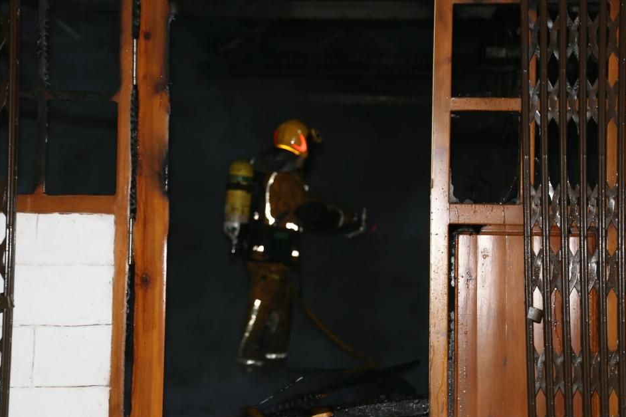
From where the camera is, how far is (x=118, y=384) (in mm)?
4812

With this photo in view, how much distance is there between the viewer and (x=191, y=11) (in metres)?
10.5

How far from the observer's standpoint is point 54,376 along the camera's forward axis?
189 inches

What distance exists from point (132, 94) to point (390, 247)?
840cm

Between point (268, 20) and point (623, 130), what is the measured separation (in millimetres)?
7196

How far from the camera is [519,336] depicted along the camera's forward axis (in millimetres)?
4792

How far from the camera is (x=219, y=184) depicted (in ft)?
40.0

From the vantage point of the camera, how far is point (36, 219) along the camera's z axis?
4.86 metres

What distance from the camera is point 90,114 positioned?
1023 centimetres

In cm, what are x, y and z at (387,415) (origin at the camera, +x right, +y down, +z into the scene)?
(34, 96, 649)

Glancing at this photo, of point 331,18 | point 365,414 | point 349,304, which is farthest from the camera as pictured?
point 349,304

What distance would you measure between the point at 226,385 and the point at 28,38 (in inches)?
160

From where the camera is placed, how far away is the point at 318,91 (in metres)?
13.0

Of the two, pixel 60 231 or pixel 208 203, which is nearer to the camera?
pixel 60 231

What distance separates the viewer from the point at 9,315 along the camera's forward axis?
15.6 ft

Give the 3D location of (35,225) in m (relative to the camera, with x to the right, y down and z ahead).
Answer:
(-0.96, 0.06, 4.86)

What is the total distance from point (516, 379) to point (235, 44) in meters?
7.30

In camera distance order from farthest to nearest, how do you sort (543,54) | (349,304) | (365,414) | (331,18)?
(349,304) → (331,18) → (365,414) → (543,54)

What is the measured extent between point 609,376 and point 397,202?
8568 mm

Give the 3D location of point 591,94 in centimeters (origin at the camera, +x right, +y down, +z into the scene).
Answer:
(94, -39, 472)

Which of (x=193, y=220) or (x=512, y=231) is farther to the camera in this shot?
(x=193, y=220)

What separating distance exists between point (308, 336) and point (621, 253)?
842 centimetres
